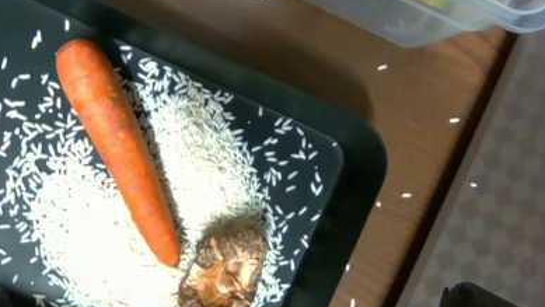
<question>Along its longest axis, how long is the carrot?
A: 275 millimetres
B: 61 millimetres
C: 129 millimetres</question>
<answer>C</answer>
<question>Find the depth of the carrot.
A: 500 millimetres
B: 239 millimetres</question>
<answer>B</answer>
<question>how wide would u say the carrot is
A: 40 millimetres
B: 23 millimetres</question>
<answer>B</answer>
